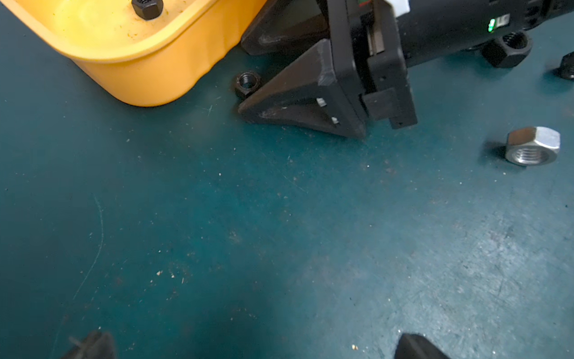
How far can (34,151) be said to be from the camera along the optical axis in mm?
189

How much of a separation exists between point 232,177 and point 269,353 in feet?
0.320

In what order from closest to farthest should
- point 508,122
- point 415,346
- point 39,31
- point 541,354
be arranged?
point 415,346
point 39,31
point 541,354
point 508,122

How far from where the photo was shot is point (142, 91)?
180 millimetres

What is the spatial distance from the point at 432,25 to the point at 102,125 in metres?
0.204

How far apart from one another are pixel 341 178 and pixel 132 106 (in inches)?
6.01

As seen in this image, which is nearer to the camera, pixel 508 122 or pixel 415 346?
pixel 415 346

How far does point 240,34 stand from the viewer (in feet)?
0.692

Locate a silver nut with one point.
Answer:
(531, 145)

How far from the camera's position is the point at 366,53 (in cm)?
15.5

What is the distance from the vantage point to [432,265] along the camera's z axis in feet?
0.601

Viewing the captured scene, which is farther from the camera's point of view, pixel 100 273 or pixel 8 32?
pixel 8 32

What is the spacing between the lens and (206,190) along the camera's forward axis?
0.617 feet

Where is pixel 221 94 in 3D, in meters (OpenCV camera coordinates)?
(-0.048, -0.057, 0.212)

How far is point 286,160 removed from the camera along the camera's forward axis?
198 mm

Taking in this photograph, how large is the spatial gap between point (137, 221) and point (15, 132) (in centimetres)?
11.4

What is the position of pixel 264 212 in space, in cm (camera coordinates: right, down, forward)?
(-1.5, 1.9, 18.6)

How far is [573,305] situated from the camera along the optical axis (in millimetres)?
182
